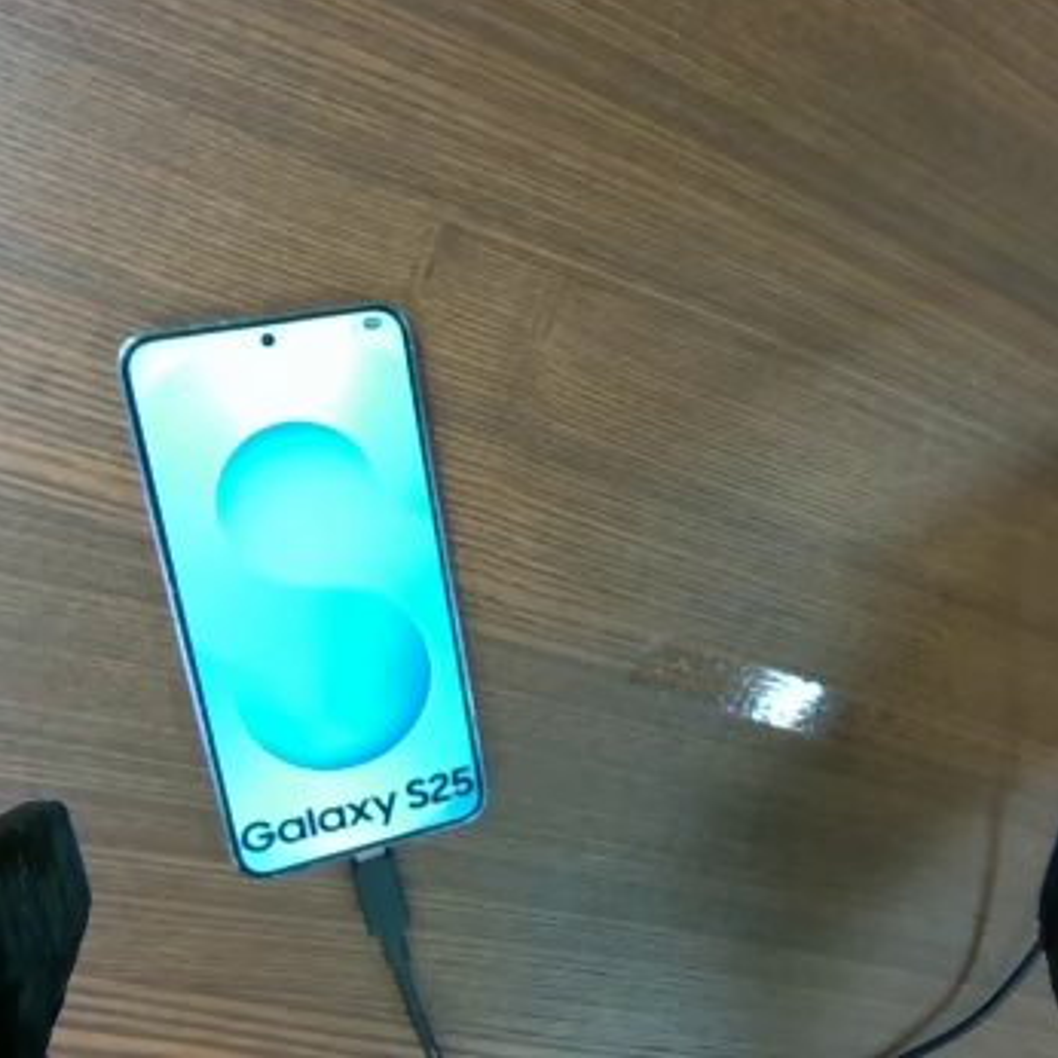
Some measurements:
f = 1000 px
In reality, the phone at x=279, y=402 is 2.7 inches wide.
